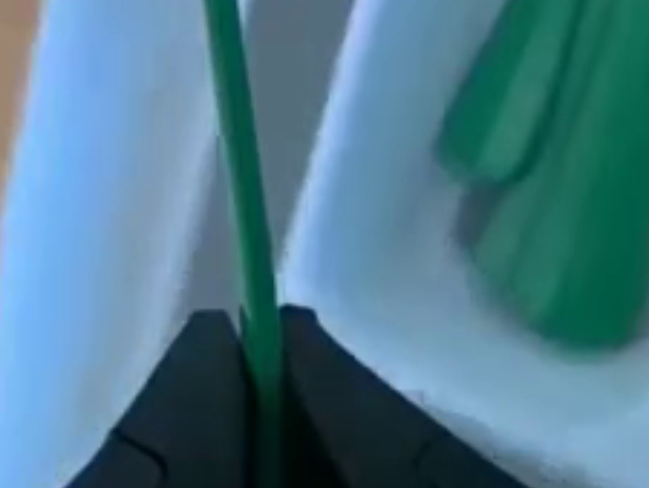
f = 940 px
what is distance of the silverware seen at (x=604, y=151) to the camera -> 174 mm.
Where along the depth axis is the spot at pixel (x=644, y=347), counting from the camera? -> 167 mm.
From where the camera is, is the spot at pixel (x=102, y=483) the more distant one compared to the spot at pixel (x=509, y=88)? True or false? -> False.
